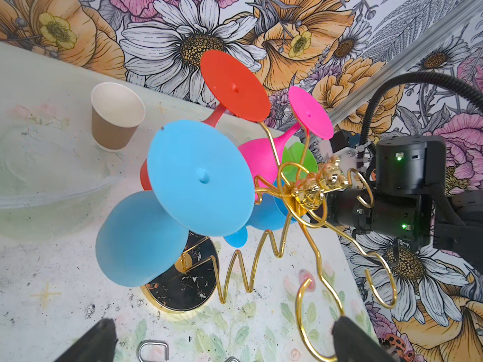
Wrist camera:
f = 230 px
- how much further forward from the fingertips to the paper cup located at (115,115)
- 0.358 meters
